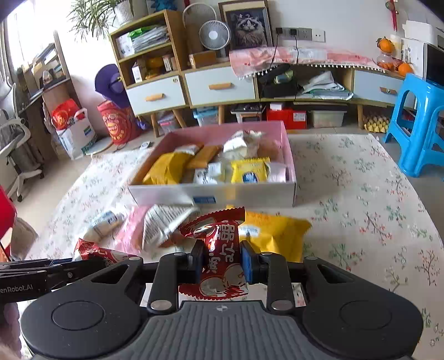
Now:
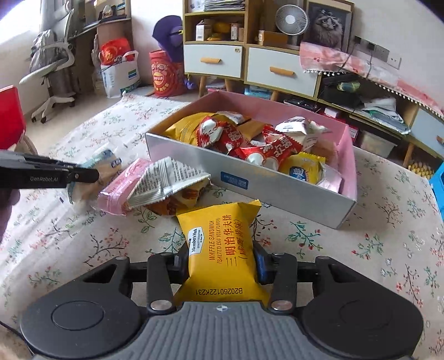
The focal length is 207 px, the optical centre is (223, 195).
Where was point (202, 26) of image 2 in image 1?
[137, 68]
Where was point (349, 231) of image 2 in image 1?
[304, 204]
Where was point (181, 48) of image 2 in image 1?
[125, 94]
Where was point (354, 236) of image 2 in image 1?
[309, 207]
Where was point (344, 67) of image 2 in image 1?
[274, 61]
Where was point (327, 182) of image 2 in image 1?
[274, 175]
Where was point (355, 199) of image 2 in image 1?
[295, 181]
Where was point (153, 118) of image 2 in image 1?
[126, 171]
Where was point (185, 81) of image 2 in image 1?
[138, 123]
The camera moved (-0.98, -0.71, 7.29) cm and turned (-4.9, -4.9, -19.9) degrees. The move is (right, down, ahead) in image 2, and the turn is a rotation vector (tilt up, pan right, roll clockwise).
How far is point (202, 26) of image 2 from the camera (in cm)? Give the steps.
In image 1: (137, 68)
Lens distortion: too large to triangulate
Estimated depth ~ 86.4 cm
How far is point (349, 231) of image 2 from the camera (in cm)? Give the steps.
In image 1: (304, 204)
Lens distortion: too large to triangulate
Estimated depth ~ 19.9 cm
